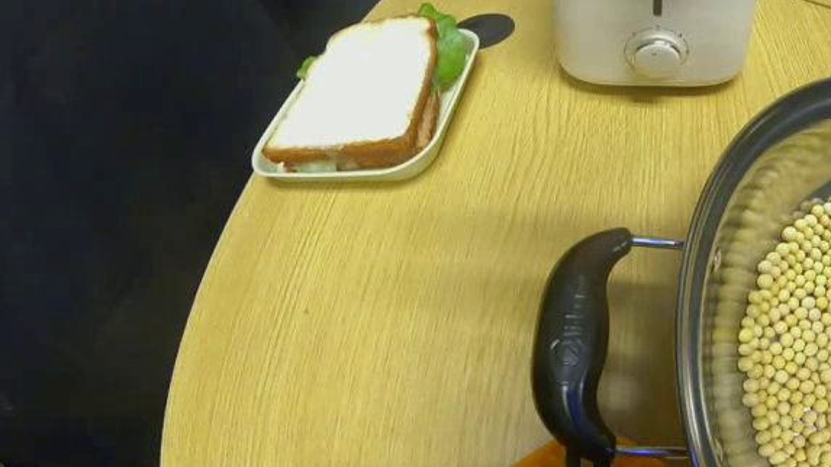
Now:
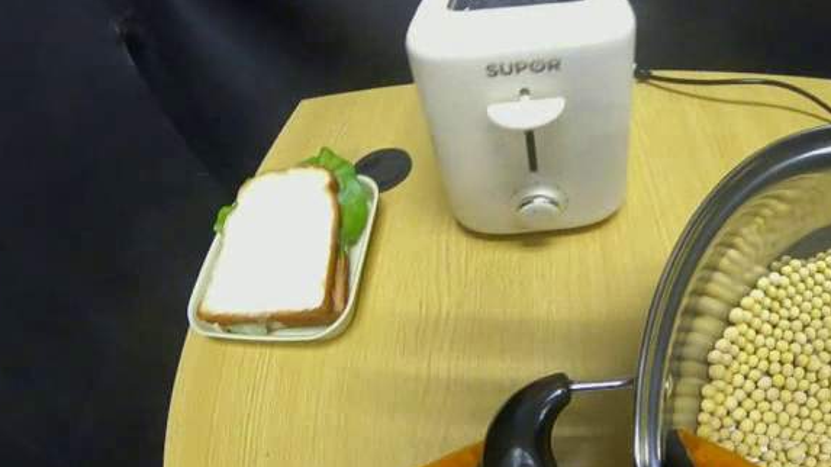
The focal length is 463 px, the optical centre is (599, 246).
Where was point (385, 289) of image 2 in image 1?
[475, 131]
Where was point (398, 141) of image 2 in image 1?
[502, 8]
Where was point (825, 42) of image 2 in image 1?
out of view
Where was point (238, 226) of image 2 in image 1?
[322, 72]
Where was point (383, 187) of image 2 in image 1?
[484, 43]
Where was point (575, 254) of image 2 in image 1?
[687, 114]
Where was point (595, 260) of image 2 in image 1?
[708, 122]
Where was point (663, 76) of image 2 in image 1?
out of view
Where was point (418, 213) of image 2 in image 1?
[519, 66]
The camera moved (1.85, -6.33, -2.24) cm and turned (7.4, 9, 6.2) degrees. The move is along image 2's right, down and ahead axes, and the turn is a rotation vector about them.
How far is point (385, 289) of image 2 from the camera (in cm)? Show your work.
Match in image 1: (475, 131)
Lens distortion: too large to triangulate
Depth ~ 27.9 cm
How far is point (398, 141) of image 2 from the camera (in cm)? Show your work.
Match in image 1: (502, 8)
Lens distortion: too large to triangulate
Depth ~ 36.7 cm
